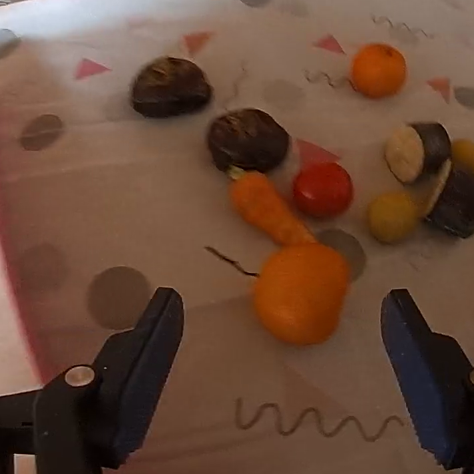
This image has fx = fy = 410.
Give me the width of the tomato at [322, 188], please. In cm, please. about 2.9 cm
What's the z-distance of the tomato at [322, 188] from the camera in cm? about 19.4 cm
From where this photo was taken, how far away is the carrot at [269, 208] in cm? about 18.8 cm
